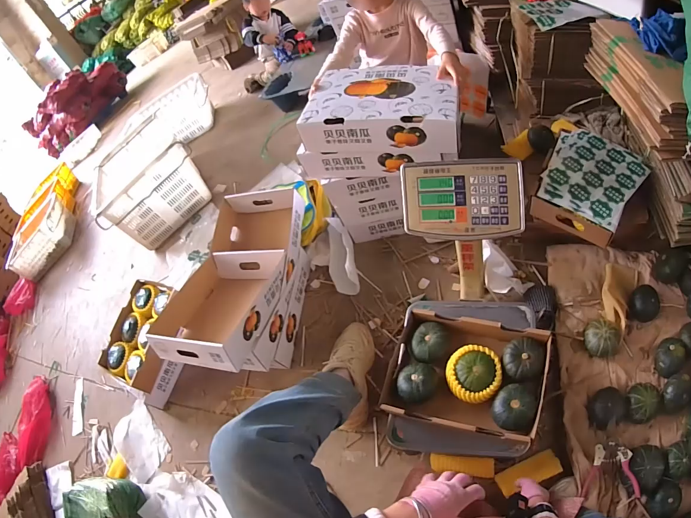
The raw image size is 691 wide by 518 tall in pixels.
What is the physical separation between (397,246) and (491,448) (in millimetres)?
624

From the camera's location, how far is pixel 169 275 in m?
1.342

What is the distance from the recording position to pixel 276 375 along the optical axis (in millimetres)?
946

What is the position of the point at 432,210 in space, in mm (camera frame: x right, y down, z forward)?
(162, -91, 668)

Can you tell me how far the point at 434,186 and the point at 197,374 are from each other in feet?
2.794

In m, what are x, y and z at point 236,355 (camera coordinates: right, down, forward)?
(-0.232, 0.204, 0.736)

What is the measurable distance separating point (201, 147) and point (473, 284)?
5.724ft

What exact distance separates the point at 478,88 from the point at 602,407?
1.020 meters

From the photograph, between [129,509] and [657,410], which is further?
[129,509]

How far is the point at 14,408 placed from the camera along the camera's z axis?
1.175 meters

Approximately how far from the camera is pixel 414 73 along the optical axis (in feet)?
2.544

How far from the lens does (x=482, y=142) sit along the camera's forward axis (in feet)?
3.650

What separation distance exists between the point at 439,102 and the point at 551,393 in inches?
26.72

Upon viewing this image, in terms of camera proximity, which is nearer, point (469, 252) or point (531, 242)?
point (469, 252)

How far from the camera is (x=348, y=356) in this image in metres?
0.810

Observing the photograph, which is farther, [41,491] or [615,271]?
[41,491]

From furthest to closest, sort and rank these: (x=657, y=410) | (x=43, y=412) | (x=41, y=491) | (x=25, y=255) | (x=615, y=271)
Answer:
(x=25, y=255) → (x=43, y=412) → (x=41, y=491) → (x=615, y=271) → (x=657, y=410)

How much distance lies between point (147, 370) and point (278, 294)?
47.4 cm

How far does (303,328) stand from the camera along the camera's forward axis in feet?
3.275

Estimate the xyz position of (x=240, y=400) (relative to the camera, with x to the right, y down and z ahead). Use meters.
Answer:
(-0.293, 0.394, 0.936)

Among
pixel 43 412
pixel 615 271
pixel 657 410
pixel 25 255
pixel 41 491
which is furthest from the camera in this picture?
pixel 25 255

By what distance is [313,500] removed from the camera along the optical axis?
43.9 centimetres

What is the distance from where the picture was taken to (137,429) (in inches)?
37.40
